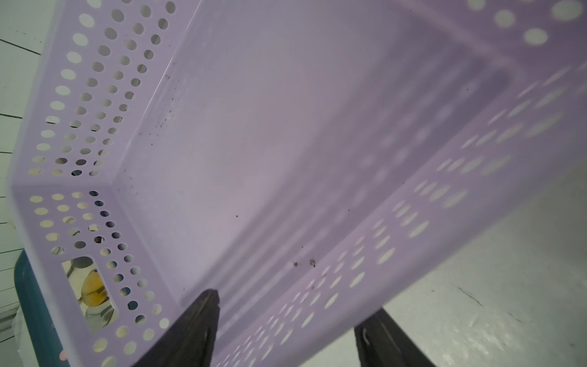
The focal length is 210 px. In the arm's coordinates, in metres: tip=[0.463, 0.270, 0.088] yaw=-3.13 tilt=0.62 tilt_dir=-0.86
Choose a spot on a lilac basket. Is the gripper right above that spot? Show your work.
Lilac basket: at (294, 147)
Going straight down, the gripper lands at: (322, 256)
Offset right in the picture ≈ -0.022 m
Offset up in the picture ≈ 0.077 m
Picture right, in the arm's axes = (cos(yaw), sin(yaw)) = (cos(-3.13), sin(-3.13)) = (-1.000, -0.012)
Picture up, in the arm's axes = (-sin(yaw), cos(yaw)) = (0.012, -1.000)
Move = offset right × picture right + offset up × picture up = -0.022 × (-1.000, -0.012) + 0.077 × (0.012, -1.000) = (0.023, -0.077) m
Target = tip + move = (0.463, 0.270) + (0.023, -0.077) = (0.486, 0.193) m
Distance to move = √(0.023² + (-0.077)²) = 0.080 m
Lined up (within 0.02 m)? 0.080 ≥ 0.02, so no
